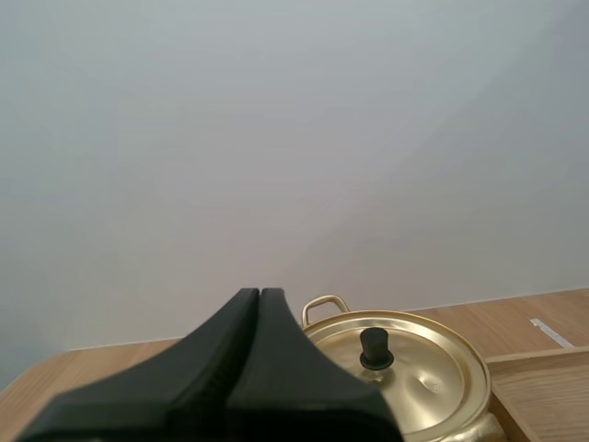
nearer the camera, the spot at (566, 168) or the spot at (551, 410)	spot at (551, 410)
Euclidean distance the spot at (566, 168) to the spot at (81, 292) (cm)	67
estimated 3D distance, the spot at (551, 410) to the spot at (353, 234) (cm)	27
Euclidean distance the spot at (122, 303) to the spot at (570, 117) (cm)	64
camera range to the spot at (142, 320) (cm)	50
